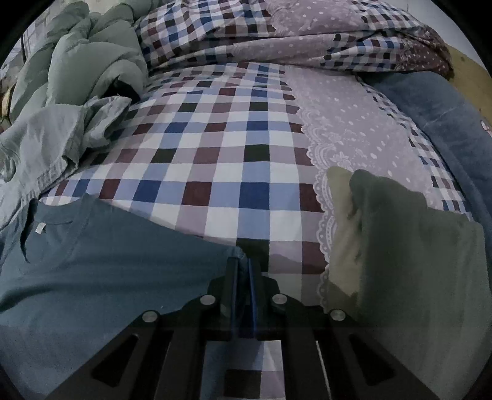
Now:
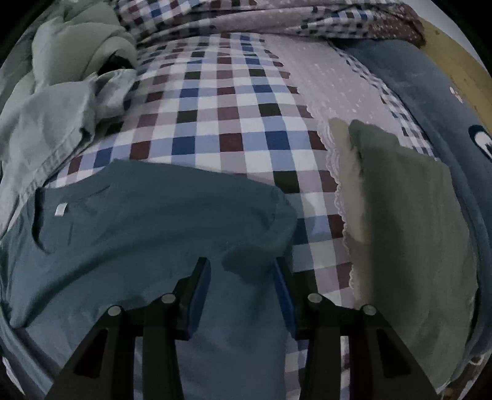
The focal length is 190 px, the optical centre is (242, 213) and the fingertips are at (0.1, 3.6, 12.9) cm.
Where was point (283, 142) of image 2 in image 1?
[262, 199]
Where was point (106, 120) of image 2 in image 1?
[95, 149]
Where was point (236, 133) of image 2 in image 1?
[206, 182]
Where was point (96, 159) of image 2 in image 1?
[76, 188]
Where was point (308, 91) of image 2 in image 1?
[317, 130]
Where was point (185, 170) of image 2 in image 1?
[137, 221]
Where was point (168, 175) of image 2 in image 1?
[120, 223]
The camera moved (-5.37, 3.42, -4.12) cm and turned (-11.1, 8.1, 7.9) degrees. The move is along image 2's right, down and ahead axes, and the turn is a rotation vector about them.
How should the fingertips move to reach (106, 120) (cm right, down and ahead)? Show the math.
Match in image 1: (95, 149)
Lens distortion: too large to triangulate
Depth ~ 18.5 cm
Right of the camera ~ -18.4 cm
Down from the camera ~ -12.6 cm
Offset = (right, down, depth) - fingertips = (-18.4, -12.6, 18.5) - (0.1, 3.6, 12.9) = (-18.5, -16.2, 5.6) cm
Would closing now pinch that exact spot? no
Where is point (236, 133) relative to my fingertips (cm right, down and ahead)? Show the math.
Match in image 1: (206, 182)
Lens distortion: small
Corrected for the turn = (206, 182) rotated by (11.1, -8.1, -7.9) degrees = (168, 148)
Shift in x = 168 - 236 = -68 px
Pixels from centre = 168 - 242 = -74 px
Depth = (focal length * move right - pixels from centre * move ahead) / shift = (190 * (-5.37) - (-74) * (-4.12)) / (-68) = (-1020.3 - 304.88) / (-68) = -1325.18 / (-68) = 19.5 cm
Right of the camera ~ -0.7 cm
Down from the camera ~ -8.7 cm
Offset = (right, down, depth) - fingertips = (-0.7, -8.7, 19.5) - (0.1, 3.6, 12.9) = (-0.8, -12.3, 6.6) cm
Would closing now pinch that exact spot? no
